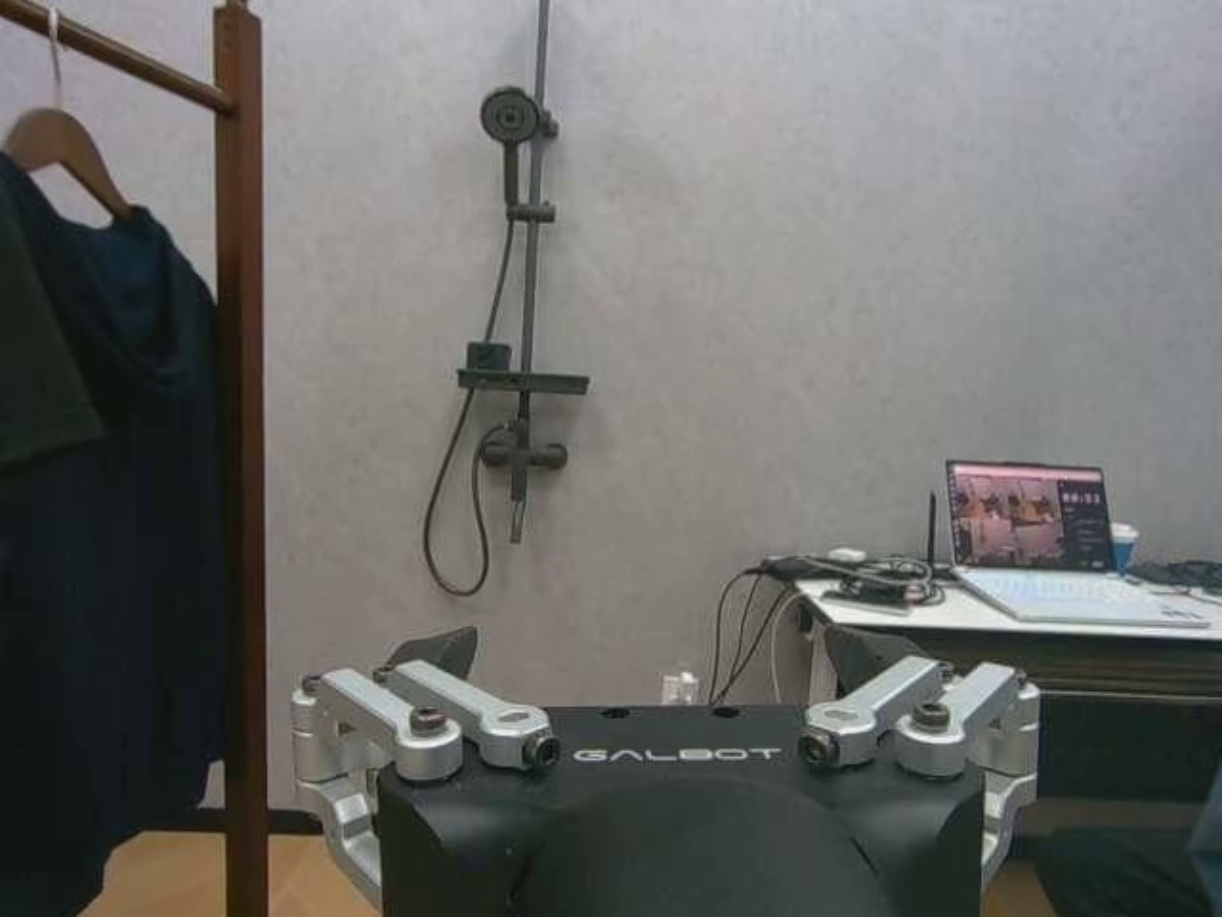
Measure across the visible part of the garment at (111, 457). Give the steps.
Physical size ≈ 64.2 cm
Edges: (111, 226), (111, 847)
Size in the image = 847 − 226 = 621 px
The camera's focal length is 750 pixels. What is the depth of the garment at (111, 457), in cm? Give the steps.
Depth = focal length × physical size ÷ size in the image = 750 × 64.2 ÷ 621 = 77.5 cm
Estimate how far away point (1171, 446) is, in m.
1.775
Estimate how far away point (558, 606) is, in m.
1.771
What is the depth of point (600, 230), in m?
1.694
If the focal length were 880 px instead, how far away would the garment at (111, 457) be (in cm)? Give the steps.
Depth = focal length × physical size ÷ size in the image = 880 × 64.2 ÷ 621 = 91.0 cm
